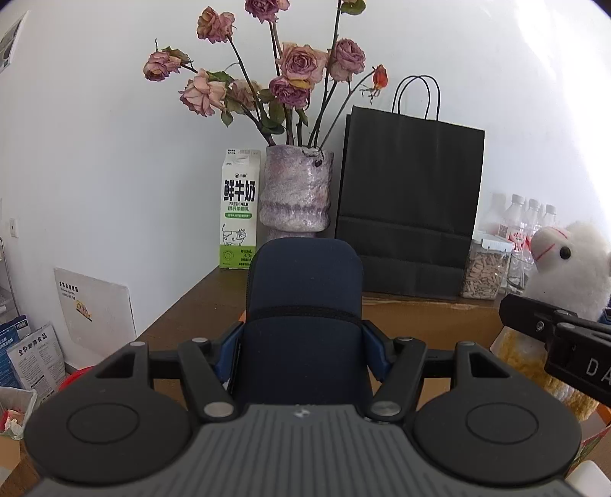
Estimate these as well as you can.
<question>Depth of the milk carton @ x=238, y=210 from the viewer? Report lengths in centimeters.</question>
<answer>53.0 centimeters</answer>
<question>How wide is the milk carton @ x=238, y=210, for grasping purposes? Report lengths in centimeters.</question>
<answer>7.1 centimeters</answer>
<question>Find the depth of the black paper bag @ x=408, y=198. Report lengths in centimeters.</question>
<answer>47.5 centimeters</answer>
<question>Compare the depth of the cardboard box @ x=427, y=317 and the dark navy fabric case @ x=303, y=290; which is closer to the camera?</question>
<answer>the dark navy fabric case</answer>
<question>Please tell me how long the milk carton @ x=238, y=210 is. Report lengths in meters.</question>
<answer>0.237 meters</answer>
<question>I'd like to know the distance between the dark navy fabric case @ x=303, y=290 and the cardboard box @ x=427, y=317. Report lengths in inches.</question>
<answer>9.2 inches</answer>
